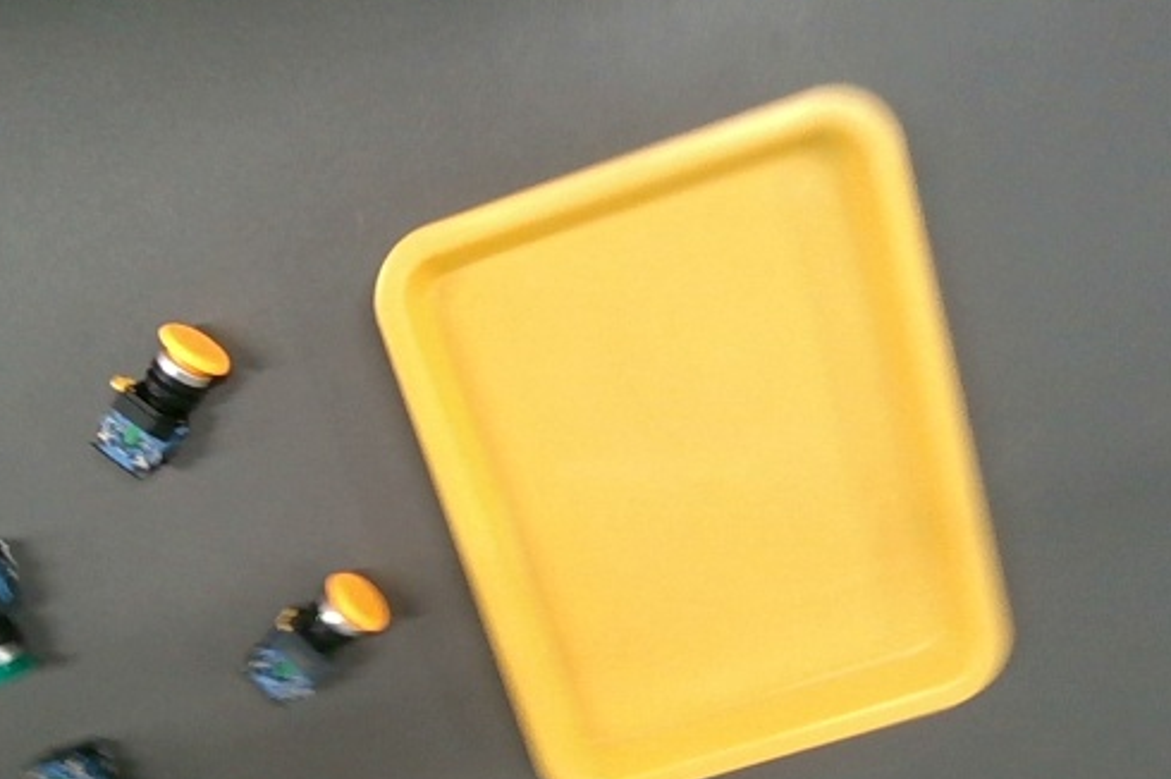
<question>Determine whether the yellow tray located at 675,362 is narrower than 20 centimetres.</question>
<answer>No</answer>
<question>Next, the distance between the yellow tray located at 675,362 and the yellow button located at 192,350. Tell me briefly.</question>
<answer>approx 25.2 centimetres</answer>
